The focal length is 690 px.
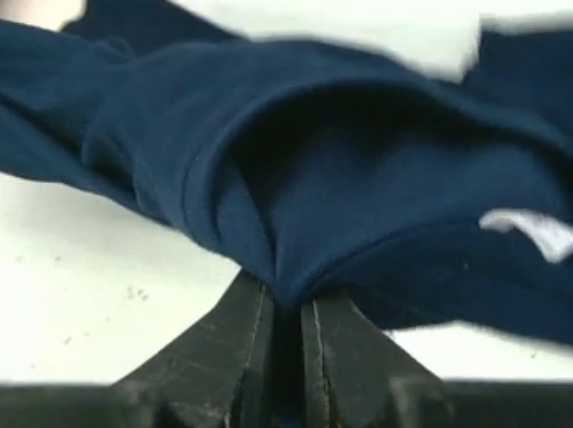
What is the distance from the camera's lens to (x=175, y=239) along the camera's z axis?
60.6cm

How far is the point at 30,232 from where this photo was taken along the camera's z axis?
692 mm

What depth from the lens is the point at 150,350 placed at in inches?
24.03

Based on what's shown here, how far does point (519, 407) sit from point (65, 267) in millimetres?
672

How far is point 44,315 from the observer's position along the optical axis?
26.52 inches

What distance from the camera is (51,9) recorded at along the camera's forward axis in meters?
0.703

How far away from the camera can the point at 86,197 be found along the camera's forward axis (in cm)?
66.1

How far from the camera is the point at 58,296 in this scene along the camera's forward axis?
66.7cm

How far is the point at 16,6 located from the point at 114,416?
2.581ft

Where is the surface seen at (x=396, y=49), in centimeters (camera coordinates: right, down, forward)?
(8.5, -12.7, 52.2)

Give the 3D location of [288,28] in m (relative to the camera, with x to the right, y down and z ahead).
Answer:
(0.002, -0.155, 0.568)

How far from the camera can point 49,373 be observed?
2.184 ft

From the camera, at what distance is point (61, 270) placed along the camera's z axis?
26.27 inches

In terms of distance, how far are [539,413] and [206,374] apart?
0.055 metres

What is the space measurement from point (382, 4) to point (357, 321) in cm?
46.8

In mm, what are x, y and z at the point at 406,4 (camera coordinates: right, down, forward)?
(93, -162, 520)
